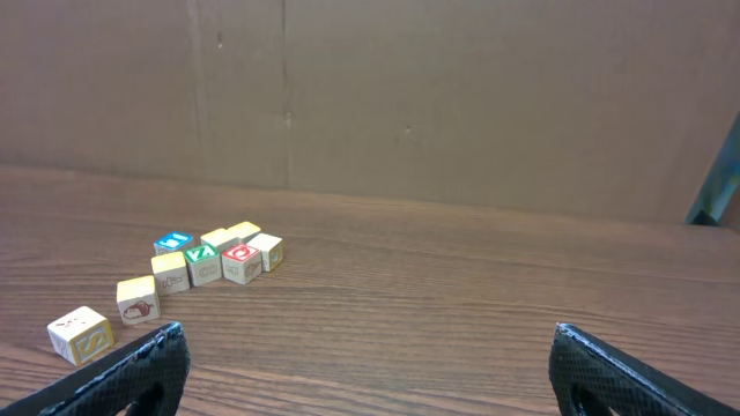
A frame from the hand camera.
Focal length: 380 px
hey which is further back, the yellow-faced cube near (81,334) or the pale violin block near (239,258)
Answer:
the pale violin block
